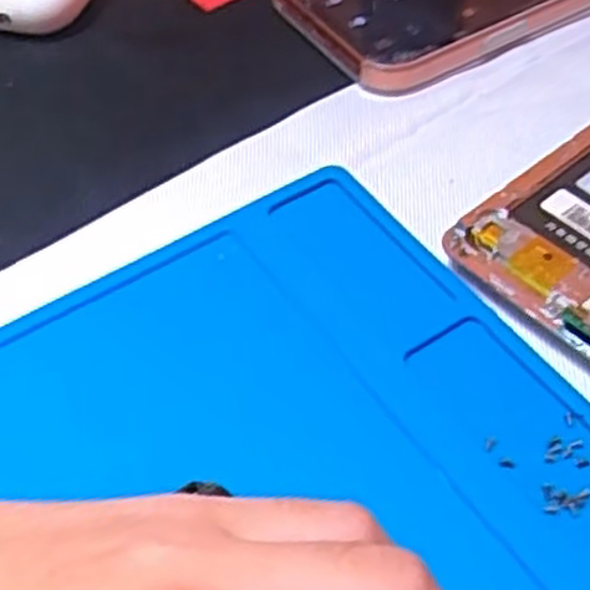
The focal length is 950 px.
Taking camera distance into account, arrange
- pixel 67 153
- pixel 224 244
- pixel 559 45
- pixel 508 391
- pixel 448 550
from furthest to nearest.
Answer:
pixel 559 45
pixel 67 153
pixel 224 244
pixel 508 391
pixel 448 550

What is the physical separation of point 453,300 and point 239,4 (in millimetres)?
166

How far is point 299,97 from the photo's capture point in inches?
12.36

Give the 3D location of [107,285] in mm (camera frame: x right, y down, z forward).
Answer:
(-52, -3, 265)

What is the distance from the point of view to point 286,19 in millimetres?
345

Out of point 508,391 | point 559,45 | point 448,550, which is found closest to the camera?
point 448,550

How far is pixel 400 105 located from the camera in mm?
314

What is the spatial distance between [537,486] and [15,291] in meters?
0.155

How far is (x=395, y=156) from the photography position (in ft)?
0.982

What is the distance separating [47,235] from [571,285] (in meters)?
0.149

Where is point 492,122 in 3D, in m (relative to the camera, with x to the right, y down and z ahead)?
(0.065, -0.057, 0.306)

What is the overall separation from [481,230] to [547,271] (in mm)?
22

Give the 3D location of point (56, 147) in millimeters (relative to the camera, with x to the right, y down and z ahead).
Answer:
(-77, -48, 304)

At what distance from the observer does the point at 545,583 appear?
0.209 m

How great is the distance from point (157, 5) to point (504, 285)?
0.615 feet

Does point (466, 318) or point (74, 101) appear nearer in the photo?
point (466, 318)

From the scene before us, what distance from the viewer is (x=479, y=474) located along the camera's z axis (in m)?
0.225

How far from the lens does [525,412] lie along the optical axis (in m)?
0.234

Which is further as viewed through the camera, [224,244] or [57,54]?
[57,54]

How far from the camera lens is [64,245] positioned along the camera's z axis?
280 millimetres

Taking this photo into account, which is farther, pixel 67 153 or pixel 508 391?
pixel 67 153

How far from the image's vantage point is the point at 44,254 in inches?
10.92
